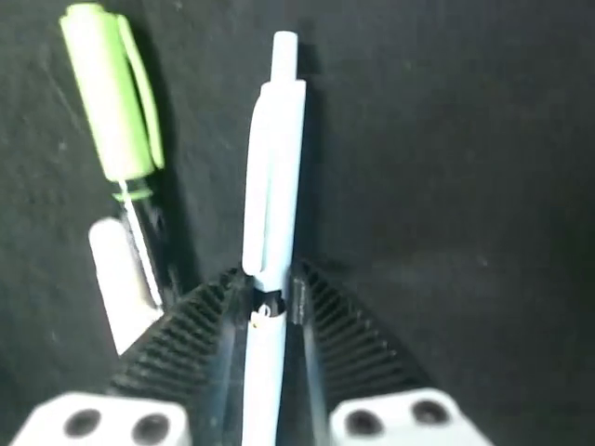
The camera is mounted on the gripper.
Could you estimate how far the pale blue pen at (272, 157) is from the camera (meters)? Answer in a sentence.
From where the picture was taken, the pale blue pen at (272, 157) is about 0.113 meters away.
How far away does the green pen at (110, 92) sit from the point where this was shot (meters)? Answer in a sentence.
The estimated depth of the green pen at (110, 92) from the camera is 0.111 meters.
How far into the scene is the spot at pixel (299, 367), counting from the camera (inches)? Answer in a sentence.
Relative to the camera, the spot at pixel (299, 367) sits at a depth of 5.6 inches.
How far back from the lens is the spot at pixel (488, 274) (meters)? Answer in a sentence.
Relative to the camera, the spot at pixel (488, 274) sits at a depth of 0.129 meters.
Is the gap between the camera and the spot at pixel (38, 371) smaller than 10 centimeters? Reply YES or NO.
NO
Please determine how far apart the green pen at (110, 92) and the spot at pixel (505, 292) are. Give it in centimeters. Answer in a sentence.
The 3D distance between the green pen at (110, 92) and the spot at pixel (505, 292) comes to 12.8 centimeters.
